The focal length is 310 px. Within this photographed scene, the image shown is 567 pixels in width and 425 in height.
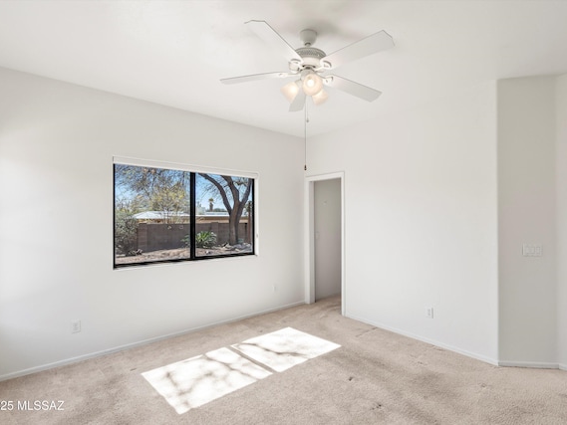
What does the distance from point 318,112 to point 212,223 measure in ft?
6.68

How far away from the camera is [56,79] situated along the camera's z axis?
3.03 m

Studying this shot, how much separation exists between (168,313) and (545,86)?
4.56 m

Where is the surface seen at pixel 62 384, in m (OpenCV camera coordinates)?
(-1.88, 1.47, 2.70)

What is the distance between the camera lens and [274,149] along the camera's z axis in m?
4.73

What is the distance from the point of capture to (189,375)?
279 cm

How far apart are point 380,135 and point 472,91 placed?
1150mm

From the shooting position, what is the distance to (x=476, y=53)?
2391mm

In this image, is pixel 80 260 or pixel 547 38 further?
pixel 80 260

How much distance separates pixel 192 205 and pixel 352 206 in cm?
217

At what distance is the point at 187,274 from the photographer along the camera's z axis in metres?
3.86

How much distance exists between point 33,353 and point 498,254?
4447 mm

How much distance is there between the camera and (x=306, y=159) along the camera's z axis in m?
5.05

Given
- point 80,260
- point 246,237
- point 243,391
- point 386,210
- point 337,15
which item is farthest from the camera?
point 246,237

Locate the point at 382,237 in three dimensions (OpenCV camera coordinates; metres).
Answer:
(1.29, 0.32, 3.94)

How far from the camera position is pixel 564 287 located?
269 centimetres

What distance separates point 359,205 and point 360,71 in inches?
76.3

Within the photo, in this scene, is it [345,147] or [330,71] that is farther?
[345,147]

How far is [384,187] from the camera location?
3.92 metres

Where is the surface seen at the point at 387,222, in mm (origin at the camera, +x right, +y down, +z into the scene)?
(1334, 128, 3885)

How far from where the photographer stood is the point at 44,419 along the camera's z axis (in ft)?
7.40

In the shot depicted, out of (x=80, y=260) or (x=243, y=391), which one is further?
(x=80, y=260)

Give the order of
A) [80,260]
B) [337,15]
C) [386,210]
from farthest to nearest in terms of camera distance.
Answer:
[386,210] > [80,260] > [337,15]
